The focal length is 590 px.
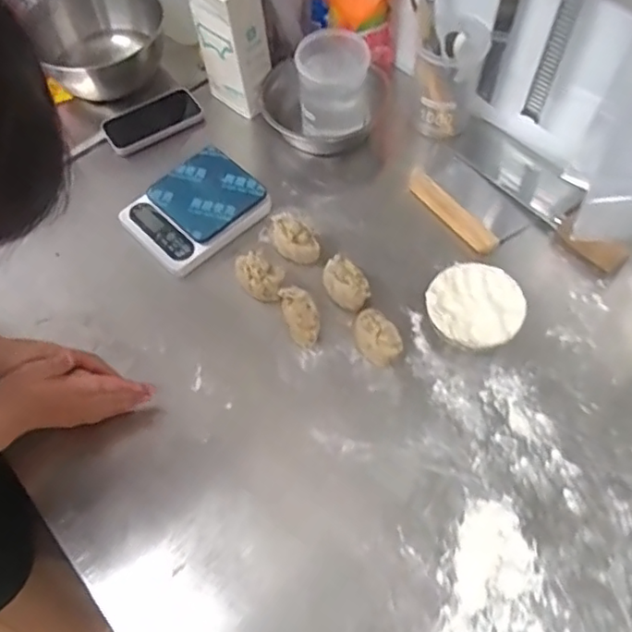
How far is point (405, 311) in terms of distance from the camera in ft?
2.46

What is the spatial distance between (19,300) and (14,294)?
1.2 centimetres

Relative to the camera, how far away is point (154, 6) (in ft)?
3.09

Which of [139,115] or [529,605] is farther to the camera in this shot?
[139,115]

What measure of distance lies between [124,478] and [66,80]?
0.65 m

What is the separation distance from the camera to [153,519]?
0.63 metres

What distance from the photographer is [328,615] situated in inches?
22.56

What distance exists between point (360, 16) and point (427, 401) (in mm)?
603

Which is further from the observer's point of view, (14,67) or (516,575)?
(516,575)

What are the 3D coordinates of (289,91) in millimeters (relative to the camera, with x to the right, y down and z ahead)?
(-40, -338, 911)

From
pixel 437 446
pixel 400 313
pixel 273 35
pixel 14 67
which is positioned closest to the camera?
pixel 14 67

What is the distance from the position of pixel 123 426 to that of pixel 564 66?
68.3 centimetres

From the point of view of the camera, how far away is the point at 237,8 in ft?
2.60

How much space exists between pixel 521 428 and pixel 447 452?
0.292ft

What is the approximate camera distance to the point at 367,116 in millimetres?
876

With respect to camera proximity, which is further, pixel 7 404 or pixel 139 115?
pixel 139 115

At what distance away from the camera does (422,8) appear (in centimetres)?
77.3

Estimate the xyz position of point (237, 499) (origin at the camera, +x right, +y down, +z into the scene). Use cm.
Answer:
(-8.6, 20.0, 63.4)

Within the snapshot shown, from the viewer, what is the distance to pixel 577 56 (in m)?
0.72

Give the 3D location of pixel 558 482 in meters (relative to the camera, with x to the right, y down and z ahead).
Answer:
(0.259, 0.179, 0.629)

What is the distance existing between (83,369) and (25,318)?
0.20m

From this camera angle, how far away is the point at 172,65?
967 millimetres

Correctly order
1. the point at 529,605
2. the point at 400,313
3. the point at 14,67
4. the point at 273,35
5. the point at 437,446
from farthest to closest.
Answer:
1. the point at 273,35
2. the point at 400,313
3. the point at 437,446
4. the point at 529,605
5. the point at 14,67
